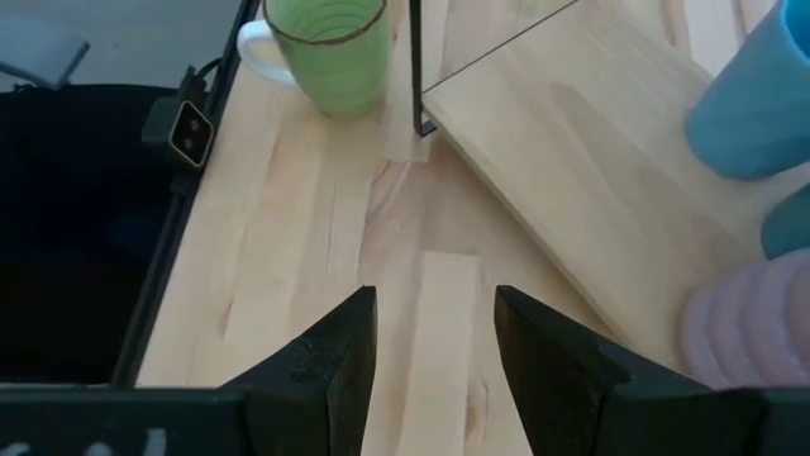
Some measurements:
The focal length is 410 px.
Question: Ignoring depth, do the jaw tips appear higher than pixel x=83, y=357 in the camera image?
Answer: Yes

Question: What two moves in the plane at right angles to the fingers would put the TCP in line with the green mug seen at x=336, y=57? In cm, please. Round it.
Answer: left: 6, up: 7

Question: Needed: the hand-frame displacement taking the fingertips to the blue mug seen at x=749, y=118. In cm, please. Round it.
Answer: right: 20, up: 3, forward: 16

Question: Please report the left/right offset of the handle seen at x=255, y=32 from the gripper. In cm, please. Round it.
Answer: left: 12

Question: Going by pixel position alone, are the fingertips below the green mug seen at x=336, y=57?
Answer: Yes

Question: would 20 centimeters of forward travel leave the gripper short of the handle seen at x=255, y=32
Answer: Yes

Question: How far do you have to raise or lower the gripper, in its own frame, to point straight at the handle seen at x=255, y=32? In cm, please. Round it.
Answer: up: 9

